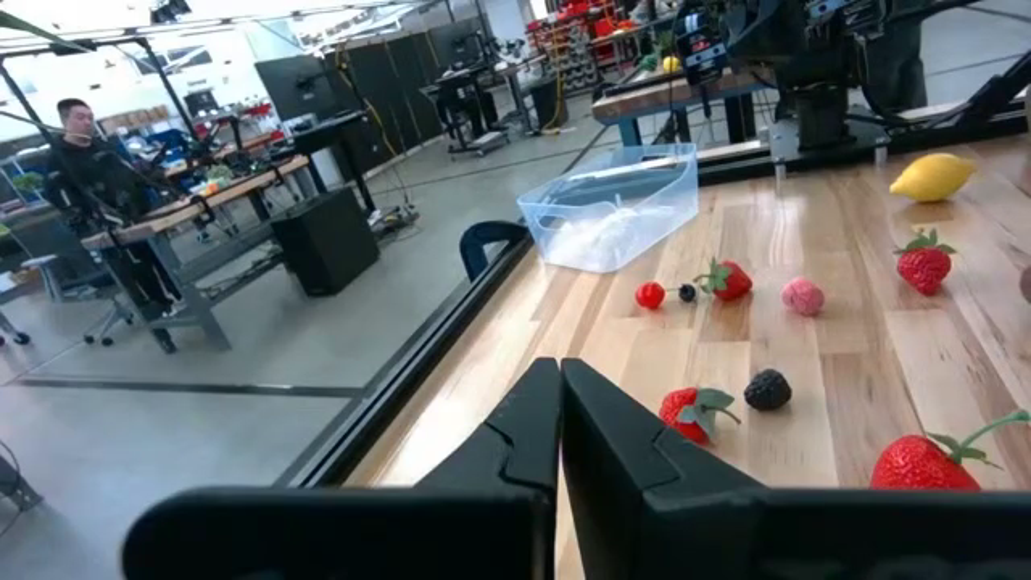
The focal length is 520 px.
Q1. Turn this photo 90° to the right: does the dark berry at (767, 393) end up below or above the strawberry at (925, 263)? Format: JSON
A1. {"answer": "above"}

Q2. To slide the strawberry at (925, 263) away from the dark berry, which way do I push it, left or right, from the camera's view? Format: JSON
A2. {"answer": "right"}

